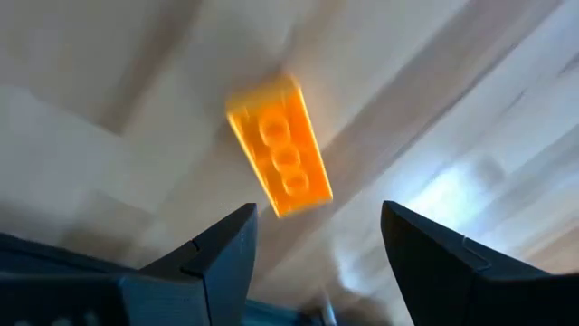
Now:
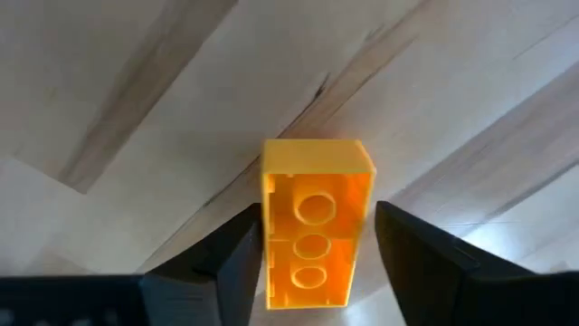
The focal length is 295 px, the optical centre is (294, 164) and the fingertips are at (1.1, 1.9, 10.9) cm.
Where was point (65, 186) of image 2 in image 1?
[107, 133]
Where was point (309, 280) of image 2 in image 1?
[297, 186]
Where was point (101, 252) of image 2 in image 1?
[140, 188]
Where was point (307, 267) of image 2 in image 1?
[291, 177]
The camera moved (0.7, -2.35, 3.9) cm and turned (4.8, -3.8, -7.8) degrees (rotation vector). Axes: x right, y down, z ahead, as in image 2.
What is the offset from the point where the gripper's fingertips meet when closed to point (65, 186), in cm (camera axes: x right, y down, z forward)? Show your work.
Same point in image 1: (107, 133)
Lens distortion: small
Corrected for the turn = (107, 133) rotated by (-4.8, 3.8, 7.8) degrees = (139, 136)
Shift in x = 139 - 65 = 74 px
Pixels from centre = 139 - 294 = -155 px
Depth = (focal length * move right - pixels from centre * move ahead) / shift = (295 * 0.7 - (-155) * 3.9) / 74 = (206.5 - (-604.5)) / 74 = 811 / 74 = 11.0 cm
Right of the camera = (x - centre x) * depth / focal length = (65 - 294) * 11.0 / 295 = -8.5 cm
Down from the camera = (y - centre y) * depth / focal length = (186 - 164) * 11.0 / 295 = 0.8 cm
From the fingertips = (right, down, depth) - fingertips = (-8.5, 0.8, 11.0) - (1.1, 1.9, 10.9) = (-9.6, -1.1, 0.1) cm
Between the fingers? no
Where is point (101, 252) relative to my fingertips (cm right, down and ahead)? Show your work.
Same point in image 1: (140, 188)
Lens distortion: small
Corrected for the turn = (140, 188) rotated by (-4.8, 3.8, 7.8) degrees = (160, 192)
Shift in y = 192 - 252 = -60 px
Pixels from centre = 192 - 164 = 28 px
Depth = (focal length * move down - pixels from centre * move ahead) / shift = (295 * (-2.35) - 28 * 3.9) / (-60) = (-693.25 - 109.2) / (-60) = -802.45 / (-60) = 13.4 cm
Right of the camera = (x - centre x) * depth / focal length = (101 - 294) * 13.4 / 295 = -8.8 cm
Down from the camera = (y - centre y) * depth / focal length = (252 - 164) * 13.4 / 295 = 4.0 cm
From the fingertips = (right, down, depth) - fingertips = (-8.8, 4.0, 13.4) - (1.1, 1.9, 10.9) = (-9.9, 2.1, 2.5) cm
Between the fingers? no
